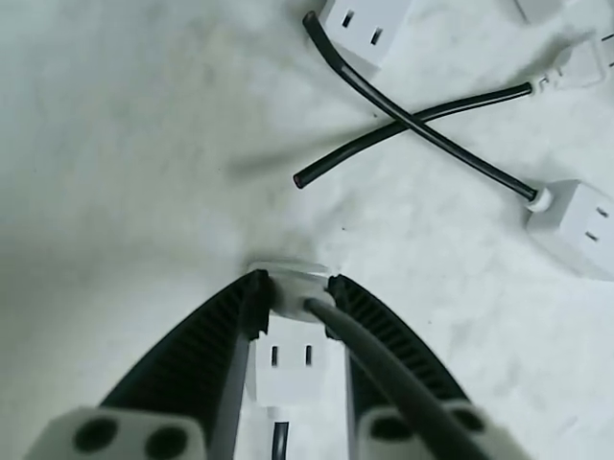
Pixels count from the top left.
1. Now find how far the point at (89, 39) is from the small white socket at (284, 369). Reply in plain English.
approx 13.6 cm
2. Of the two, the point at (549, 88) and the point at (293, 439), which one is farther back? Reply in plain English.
I think the point at (549, 88).
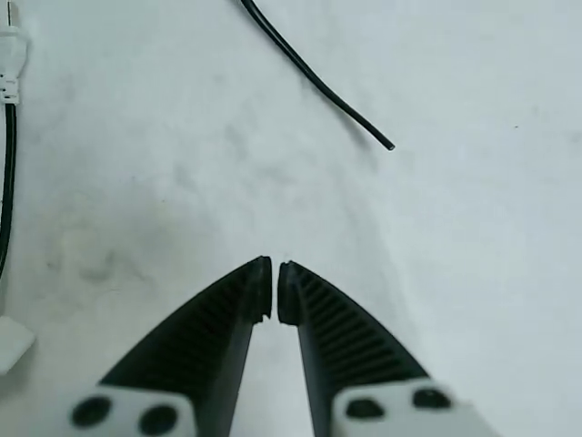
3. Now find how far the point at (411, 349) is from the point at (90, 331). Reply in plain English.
approx 17.2 cm
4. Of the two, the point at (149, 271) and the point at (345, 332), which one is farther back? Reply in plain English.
I think the point at (149, 271).
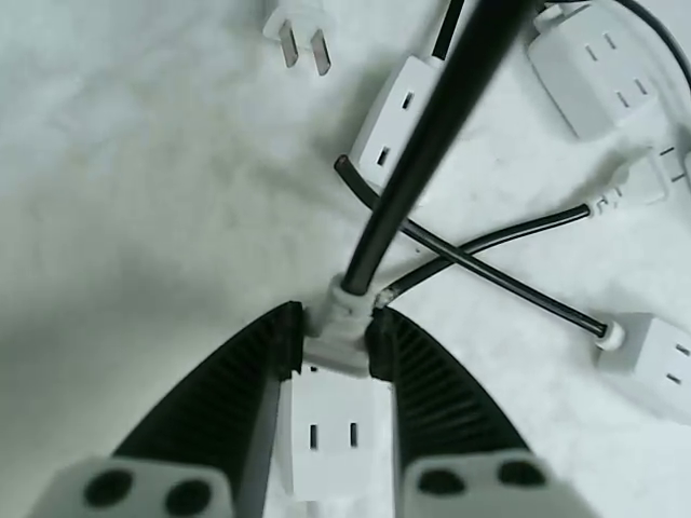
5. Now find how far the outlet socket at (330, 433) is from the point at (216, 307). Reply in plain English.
approx 5.5 cm
